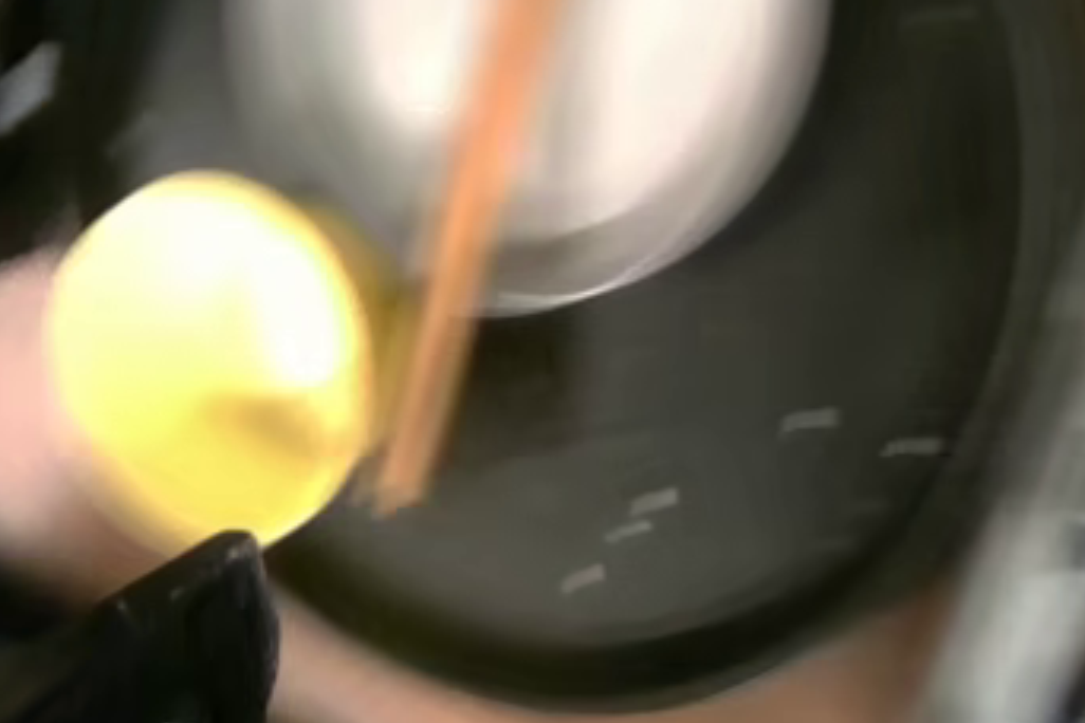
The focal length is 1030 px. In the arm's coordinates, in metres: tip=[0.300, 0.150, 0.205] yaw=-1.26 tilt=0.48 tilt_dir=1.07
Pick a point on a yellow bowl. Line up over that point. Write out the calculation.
Yellow bowl: at (204, 315)
Where the gripper would land: (947, 275)
Error right in the image ≈ -0.254 m
Error up in the image ≈ -0.026 m
Image right, in the arm's axes = (cos(yaw), sin(yaw)) = (cos(-1.26), sin(-1.26)) = (0.306, -0.952)
Image up, in the arm's axes = (-sin(yaw), cos(yaw)) = (0.952, 0.306)
Move = error right · image right + error up · image up = -0.254 · (0.306, -0.952) + (-0.026) · (0.952, 0.306) = (-0.102, 0.234) m
Target = tip + move = (0.300, 0.150) + (-0.102, 0.234) = (0.198, 0.384) m
Length of the move = √((-0.102)² + 0.234²) = 0.255 m
Lined up before moving (within 0.02 m)? 0.255 ≥ 0.02, so no
